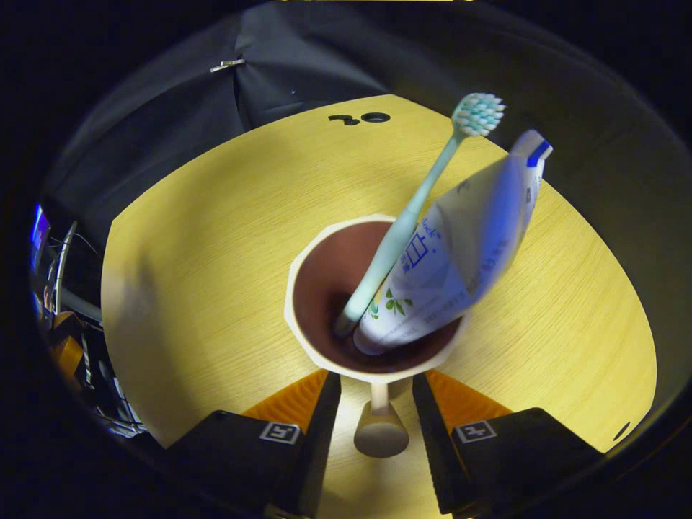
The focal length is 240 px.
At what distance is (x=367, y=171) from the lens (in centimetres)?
26.9

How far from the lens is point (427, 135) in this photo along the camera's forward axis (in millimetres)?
307

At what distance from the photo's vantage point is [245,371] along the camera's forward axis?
16.3 centimetres

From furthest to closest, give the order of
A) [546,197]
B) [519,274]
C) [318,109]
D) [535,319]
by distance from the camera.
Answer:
[318,109], [546,197], [519,274], [535,319]

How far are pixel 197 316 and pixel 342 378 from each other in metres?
0.157

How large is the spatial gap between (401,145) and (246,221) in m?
0.243

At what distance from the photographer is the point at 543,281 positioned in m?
0.167

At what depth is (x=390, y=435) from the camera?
68mm

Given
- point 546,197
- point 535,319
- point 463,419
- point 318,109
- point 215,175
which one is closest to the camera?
point 463,419

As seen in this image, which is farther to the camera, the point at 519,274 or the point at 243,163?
the point at 243,163

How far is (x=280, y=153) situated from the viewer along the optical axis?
32.1cm

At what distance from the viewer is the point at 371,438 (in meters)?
0.068

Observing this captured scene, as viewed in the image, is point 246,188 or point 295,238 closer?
point 295,238

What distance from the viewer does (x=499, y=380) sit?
132mm

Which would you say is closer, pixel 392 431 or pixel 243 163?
pixel 392 431

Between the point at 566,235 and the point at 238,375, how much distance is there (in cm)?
39.0

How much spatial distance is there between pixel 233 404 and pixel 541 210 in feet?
1.341

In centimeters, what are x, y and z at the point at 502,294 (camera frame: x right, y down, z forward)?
(13.6, 3.5, 17.0)

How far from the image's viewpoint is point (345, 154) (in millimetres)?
296

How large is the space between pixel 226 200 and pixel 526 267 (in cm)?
36.6

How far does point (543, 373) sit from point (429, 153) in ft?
1.084

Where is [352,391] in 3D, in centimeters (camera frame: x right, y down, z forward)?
(0.2, 11.2, 14.8)

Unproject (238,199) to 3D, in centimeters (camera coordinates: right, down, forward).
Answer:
(-14.1, -8.9, 27.3)
